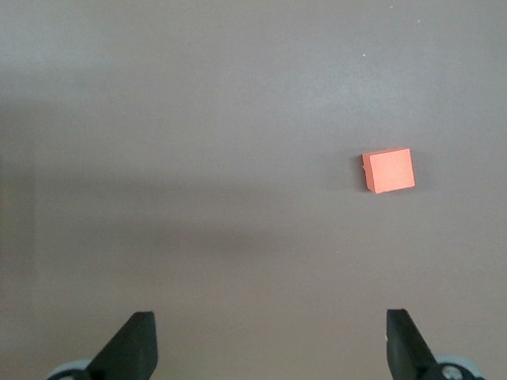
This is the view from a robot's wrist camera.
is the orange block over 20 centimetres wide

No

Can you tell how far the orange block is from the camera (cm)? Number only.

59.3

